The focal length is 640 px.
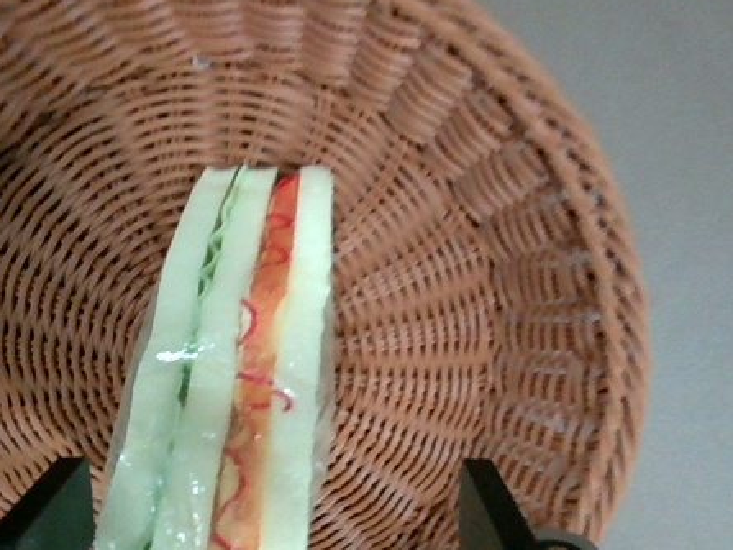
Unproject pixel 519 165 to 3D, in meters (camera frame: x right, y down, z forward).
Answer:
(0.051, -0.037, 0.216)

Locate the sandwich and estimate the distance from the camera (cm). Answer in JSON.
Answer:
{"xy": [228, 424], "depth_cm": 16.3}

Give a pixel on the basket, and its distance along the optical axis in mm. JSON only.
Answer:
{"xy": [461, 174], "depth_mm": 238}

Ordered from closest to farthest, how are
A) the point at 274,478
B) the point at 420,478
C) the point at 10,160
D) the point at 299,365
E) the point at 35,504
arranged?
the point at 35,504, the point at 274,478, the point at 299,365, the point at 10,160, the point at 420,478

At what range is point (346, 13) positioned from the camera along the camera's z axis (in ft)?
0.67

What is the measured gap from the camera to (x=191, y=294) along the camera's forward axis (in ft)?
0.61

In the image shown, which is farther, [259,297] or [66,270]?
[66,270]

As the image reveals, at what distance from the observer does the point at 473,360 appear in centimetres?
25.5

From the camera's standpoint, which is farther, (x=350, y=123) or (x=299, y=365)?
(x=350, y=123)

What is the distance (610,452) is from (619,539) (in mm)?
100

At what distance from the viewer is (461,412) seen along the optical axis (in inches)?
10.15

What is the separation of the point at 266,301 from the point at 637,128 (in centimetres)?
17.8

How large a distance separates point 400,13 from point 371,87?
0.115 feet

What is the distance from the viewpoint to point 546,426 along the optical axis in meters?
0.24

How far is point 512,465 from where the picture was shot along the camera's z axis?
0.25 m

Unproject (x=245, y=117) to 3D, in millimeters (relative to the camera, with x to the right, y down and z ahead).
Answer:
(-45, -58, 233)

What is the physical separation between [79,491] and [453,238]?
0.521 feet

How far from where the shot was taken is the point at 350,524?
0.26 meters

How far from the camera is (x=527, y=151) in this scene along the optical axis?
0.686ft
